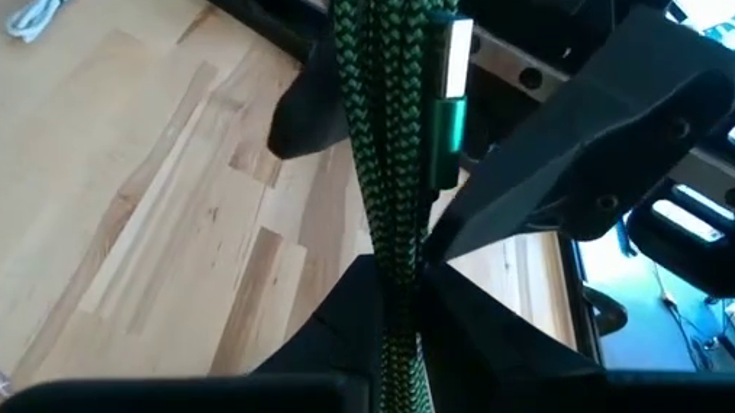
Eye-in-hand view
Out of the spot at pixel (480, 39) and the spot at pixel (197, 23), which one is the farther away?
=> the spot at pixel (197, 23)
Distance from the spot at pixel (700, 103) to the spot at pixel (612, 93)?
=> 0.9 in
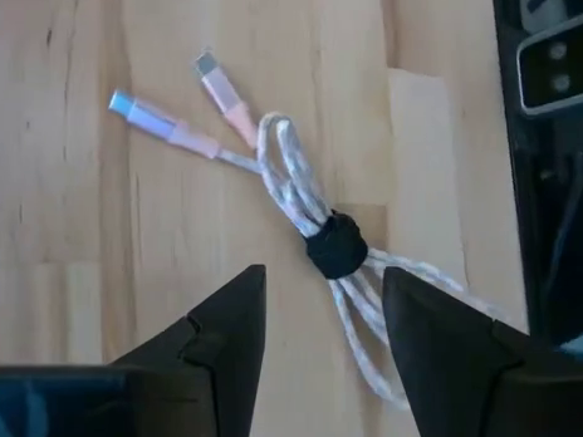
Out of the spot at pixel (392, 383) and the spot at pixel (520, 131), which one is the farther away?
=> the spot at pixel (520, 131)
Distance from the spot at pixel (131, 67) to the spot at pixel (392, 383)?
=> 6.5 in
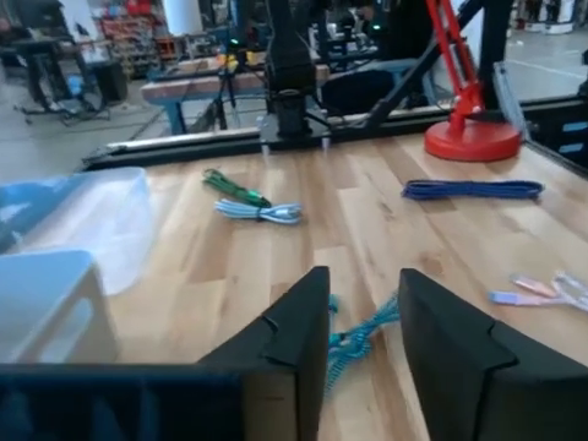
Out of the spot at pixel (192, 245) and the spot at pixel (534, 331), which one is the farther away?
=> the spot at pixel (192, 245)
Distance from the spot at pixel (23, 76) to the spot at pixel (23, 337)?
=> 240.0 in
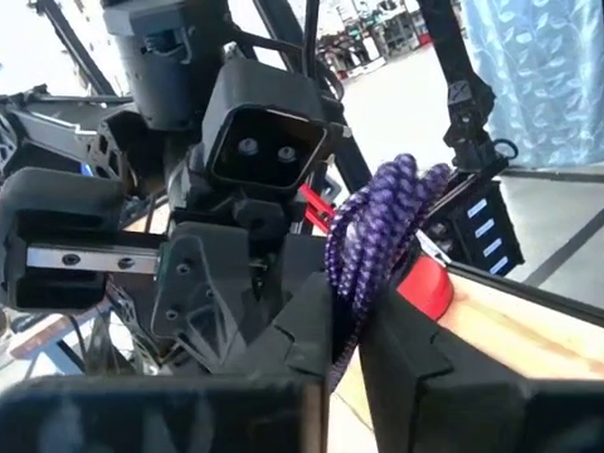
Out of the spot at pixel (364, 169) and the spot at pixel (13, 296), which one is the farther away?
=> the spot at pixel (364, 169)
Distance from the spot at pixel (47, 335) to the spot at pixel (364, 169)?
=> 52.2 in
